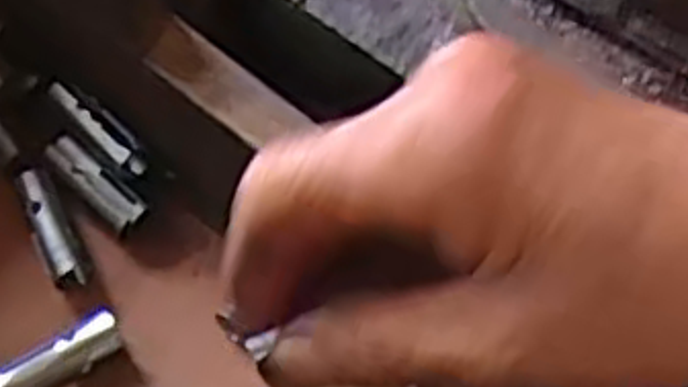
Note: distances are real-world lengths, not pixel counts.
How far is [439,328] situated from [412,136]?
4.2 centimetres

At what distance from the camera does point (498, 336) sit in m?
0.251

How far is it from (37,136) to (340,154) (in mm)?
165

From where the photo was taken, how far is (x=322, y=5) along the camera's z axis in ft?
1.280

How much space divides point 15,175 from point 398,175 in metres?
0.182

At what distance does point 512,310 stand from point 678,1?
134 millimetres

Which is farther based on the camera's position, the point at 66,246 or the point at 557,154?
the point at 66,246

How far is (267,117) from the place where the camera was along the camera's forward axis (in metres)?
0.339

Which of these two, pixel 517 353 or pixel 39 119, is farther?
pixel 39 119

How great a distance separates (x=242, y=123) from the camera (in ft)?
1.114

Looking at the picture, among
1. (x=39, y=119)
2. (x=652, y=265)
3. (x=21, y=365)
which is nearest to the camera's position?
(x=652, y=265)

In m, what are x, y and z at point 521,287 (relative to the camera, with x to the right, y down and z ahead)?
(0.034, 0.018, 0.246)

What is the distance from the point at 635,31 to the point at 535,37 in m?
0.029

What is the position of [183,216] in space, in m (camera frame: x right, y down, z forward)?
(-0.048, 0.007, 0.384)

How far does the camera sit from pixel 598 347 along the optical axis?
0.248 metres

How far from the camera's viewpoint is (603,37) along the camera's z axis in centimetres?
36.4

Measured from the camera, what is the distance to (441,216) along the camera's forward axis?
0.796 ft

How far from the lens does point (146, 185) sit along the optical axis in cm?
38.3

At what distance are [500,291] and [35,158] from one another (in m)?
0.186

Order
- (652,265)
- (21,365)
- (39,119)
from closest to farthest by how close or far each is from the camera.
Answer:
(652,265) < (21,365) < (39,119)

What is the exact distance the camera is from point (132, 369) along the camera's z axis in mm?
364

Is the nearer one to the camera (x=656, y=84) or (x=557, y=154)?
(x=557, y=154)

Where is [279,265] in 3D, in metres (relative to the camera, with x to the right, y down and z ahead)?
(-0.014, 0.015, 0.271)
